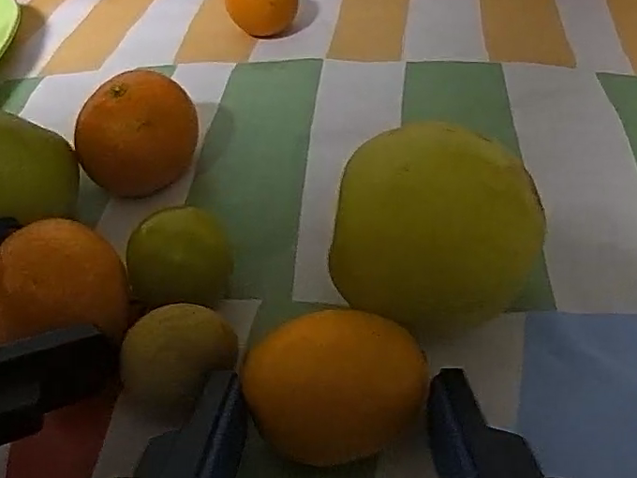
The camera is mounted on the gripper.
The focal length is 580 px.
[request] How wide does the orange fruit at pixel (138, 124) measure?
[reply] It's about 1.6 inches across.
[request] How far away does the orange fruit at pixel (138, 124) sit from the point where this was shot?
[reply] The orange fruit at pixel (138, 124) sits about 6.5 inches away.
